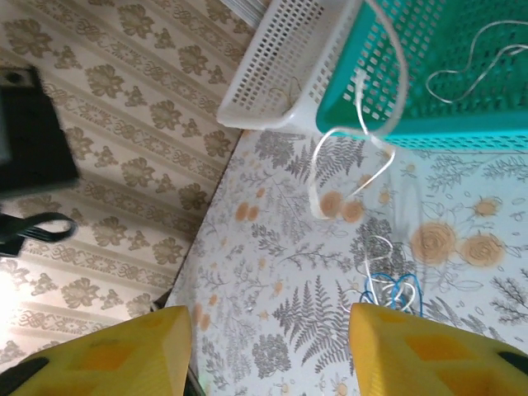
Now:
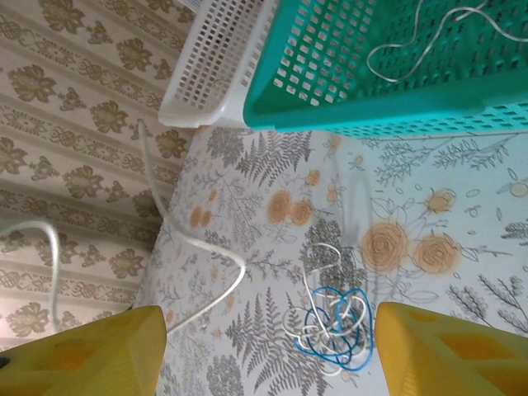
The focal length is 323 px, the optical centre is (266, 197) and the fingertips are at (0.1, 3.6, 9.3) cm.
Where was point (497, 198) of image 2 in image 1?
out of view
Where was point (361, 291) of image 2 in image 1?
[413, 278]
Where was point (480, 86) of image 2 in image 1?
out of view
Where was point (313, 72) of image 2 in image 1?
[376, 89]
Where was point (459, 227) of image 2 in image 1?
[504, 229]
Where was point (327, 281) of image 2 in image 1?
[377, 271]
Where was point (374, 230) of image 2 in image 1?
[423, 229]
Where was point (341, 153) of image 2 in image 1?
[393, 161]
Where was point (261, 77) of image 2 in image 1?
[333, 90]
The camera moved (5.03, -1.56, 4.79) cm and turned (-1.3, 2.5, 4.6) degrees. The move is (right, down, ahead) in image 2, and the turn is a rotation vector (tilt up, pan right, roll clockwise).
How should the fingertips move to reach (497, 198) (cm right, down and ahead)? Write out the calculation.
Match in image 1: out of view, so can't triangulate
Estimated depth ≈ 20.4 cm
Right of the camera ≈ 14.8 cm
Down from the camera ≈ 0.0 cm
From the fingertips = (right, down, depth) − fingertips = (14.8, 0.0, 20.4) − (0.1, 3.6, 9.3) = (14.7, -3.6, 11.1) cm
Is that point where the fingertips would close? no
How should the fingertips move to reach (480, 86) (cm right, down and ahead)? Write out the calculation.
Match in image 1: out of view, so can't triangulate
Estimated depth ≈ 12.8 cm
Right of the camera ≈ 8.6 cm
Down from the camera ≈ -4.5 cm
From the fingertips = (right, down, depth) − fingertips = (8.6, -4.5, 12.8) − (0.1, 3.6, 9.3) = (8.5, -8.1, 3.5) cm
Is that point where the fingertips would close? no
